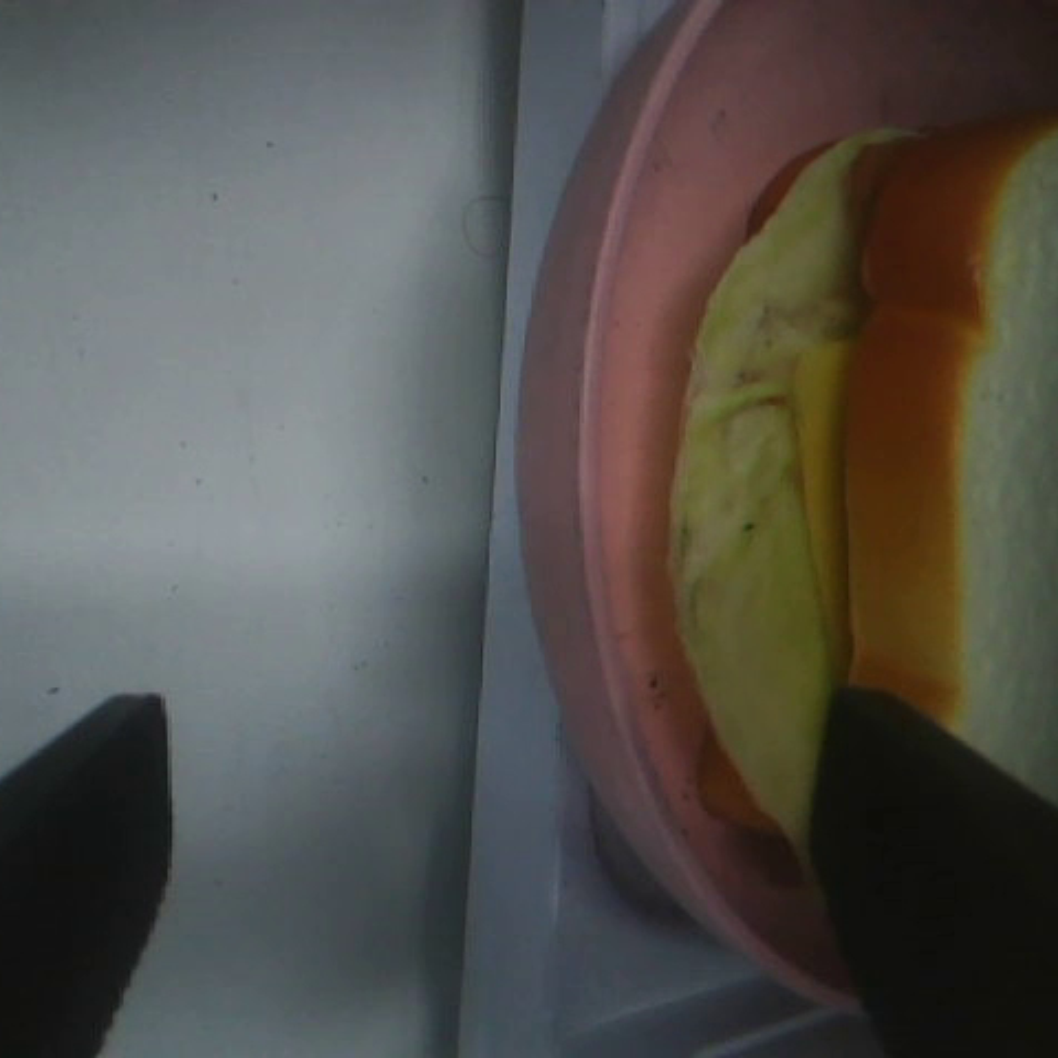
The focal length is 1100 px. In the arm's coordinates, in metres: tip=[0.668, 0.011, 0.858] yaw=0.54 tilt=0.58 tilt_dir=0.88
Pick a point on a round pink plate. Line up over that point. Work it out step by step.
Round pink plate: at (618, 444)
Going straight down, the gripper lands at: (170, 551)
Gap right in the image ≈ 0.065 m
Gap up in the image ≈ 0.024 m
Image right, in the arm's axes = (cos(yaw), sin(yaw)) = (cos(0.54), sin(0.54)) = (0.858, 0.514)
Image up, in the arm's axes = (-sin(yaw), cos(yaw)) = (-0.514, 0.858)
Move = gap right · image right + gap up · image up = 0.065 · (0.858, 0.514) + 0.024 · (-0.514, 0.858) = (0.043, 0.054) m
Goal = tip + move = (0.668, 0.011) + (0.043, 0.054) = (0.711, 0.065) m
Distance to move = √(0.043² + 0.054²) = 0.069 m
Lined up to begin with (within 0.02 m)? 0.069 ≥ 0.02, so no
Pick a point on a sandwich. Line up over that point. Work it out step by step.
Sandwich: at (893, 461)
Going straight down, the gripper lands at: (170, 551)
Gap right in the image ≈ 0.106 m
Gap up in the image ≈ 0.021 m
Image right, in the arm's axes = (cos(yaw), sin(yaw)) = (cos(0.54), sin(0.54)) = (0.858, 0.514)
Image up, in the arm's axes = (-sin(yaw), cos(yaw)) = (-0.514, 0.858)
Move = gap right · image right + gap up · image up = 0.106 · (0.858, 0.514) + 0.021 · (-0.514, 0.858) = (0.080, 0.073) m
Goal = tip + move = (0.668, 0.011) + (0.080, 0.073) = (0.748, 0.084) m
Distance to move = √(0.080² + 0.073²) = 0.108 m
Lined up to begin with (within 0.02 m)? 0.108 ≥ 0.02, so no
